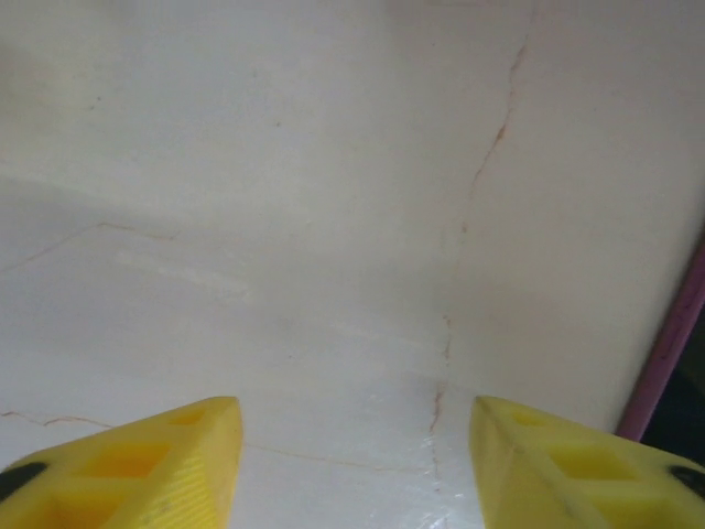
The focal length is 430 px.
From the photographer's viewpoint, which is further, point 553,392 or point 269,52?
point 553,392

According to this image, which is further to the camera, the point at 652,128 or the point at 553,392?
the point at 553,392

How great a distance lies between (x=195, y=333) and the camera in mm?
122

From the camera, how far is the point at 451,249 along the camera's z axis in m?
0.108

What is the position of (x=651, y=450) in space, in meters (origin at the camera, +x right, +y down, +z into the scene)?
(0.049, 0.030, 0.069)

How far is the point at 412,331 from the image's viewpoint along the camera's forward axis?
0.383ft

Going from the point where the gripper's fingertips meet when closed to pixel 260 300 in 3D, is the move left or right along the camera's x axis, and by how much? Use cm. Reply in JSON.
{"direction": "left", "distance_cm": 2.6}

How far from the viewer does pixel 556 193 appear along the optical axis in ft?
0.334

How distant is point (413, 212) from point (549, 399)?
0.066 m

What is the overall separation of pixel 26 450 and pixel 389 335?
0.128 meters

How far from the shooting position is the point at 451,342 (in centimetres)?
11.7

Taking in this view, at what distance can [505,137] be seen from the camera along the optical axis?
9.9cm

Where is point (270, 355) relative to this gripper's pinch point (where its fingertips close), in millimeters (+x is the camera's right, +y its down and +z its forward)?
(-24, -8, 29)

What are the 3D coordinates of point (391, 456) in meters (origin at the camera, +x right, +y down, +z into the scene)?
(0.013, 0.058, 0.131)

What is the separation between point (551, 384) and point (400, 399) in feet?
0.137

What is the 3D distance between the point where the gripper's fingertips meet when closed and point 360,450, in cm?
4.3

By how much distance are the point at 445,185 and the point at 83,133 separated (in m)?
0.090

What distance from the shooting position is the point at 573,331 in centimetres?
11.3

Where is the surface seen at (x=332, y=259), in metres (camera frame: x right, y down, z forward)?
(-0.005, -0.001, 0.112)

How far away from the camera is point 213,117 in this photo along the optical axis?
0.102 m

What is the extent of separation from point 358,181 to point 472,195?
0.027 m

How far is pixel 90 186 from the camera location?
0.363 feet

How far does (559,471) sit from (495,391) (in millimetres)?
58

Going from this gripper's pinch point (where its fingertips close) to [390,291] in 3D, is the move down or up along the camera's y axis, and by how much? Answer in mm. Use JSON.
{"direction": "up", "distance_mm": 27}
